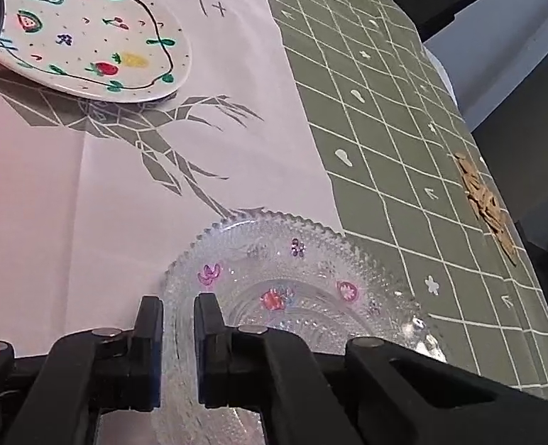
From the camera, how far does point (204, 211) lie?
0.245 meters

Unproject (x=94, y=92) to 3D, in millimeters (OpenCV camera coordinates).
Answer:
(-83, -60, 231)

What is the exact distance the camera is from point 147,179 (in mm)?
234

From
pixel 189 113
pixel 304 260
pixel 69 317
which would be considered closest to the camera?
pixel 69 317

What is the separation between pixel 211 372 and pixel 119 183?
0.138 meters

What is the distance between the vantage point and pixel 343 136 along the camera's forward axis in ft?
1.242

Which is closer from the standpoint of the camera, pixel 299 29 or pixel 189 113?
pixel 189 113

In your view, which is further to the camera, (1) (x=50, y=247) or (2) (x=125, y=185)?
(2) (x=125, y=185)

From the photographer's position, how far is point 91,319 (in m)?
0.178

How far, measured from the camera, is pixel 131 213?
0.217 meters

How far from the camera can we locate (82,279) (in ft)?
0.608

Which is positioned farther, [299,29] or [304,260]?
[299,29]

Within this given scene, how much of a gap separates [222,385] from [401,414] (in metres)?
0.042

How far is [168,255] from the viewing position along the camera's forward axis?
217mm

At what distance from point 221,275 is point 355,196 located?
6.46 inches

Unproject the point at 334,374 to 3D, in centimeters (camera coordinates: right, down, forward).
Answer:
(1.2, 2.9, 10.0)

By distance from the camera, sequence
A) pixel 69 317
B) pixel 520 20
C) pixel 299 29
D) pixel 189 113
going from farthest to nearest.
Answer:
pixel 520 20 → pixel 299 29 → pixel 189 113 → pixel 69 317

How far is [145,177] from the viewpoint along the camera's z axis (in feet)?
0.769

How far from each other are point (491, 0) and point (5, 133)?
1.457 metres

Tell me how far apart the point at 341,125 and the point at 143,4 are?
167 mm

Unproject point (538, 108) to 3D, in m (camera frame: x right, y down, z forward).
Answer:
(1.424, -0.561, 2.520)

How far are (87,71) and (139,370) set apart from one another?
0.632 ft

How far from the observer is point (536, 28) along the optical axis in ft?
4.603
